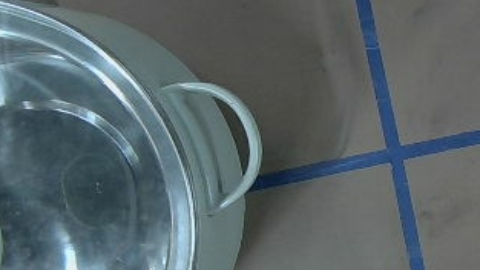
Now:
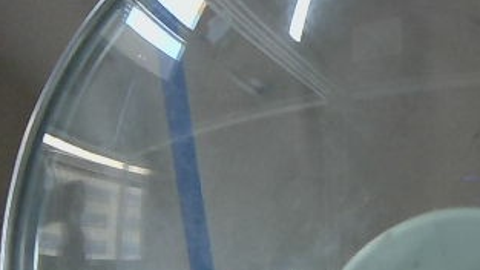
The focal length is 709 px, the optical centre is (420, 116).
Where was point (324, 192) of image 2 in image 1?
[460, 70]
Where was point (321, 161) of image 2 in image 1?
[457, 52]
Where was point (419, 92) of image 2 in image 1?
out of view
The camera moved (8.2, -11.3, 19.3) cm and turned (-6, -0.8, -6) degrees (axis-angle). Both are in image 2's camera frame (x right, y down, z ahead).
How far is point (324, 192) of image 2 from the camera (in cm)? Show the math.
Same point in image 1: (460, 70)
Lens distortion: small
Corrected for the turn = (460, 70) rotated by (6, 0.8, 6) degrees = (479, 0)
Shift in y = 0 - 192 = -192 px
Pixels from centre = 0 - 116 = -116 px
Depth = (focal length × move down - pixels from centre × move ahead) / shift = (709 × (-11.3) - (-116) × 19.3) / (-192) = (-8011.7 - (-2238.8)) / (-192) = -5772.9 / (-192) = 30.1 cm
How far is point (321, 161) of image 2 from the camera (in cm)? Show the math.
Same point in image 1: (457, 52)
Lens distortion: small
Corrected for the turn = (457, 52) rotated by (6, 0.8, 6) degrees = (478, -19)
Shift in y = -19 - 161 = -180 px
Pixels from centre = -19 - 116 = -135 px
Depth = (focal length × move down - pixels from centre × move ahead) / shift = (709 × (-11.3) - (-135) × 19.3) / (-180) = (-8011.7 - (-2605.5)) / (-180) = -5406.2 / (-180) = 30.0 cm
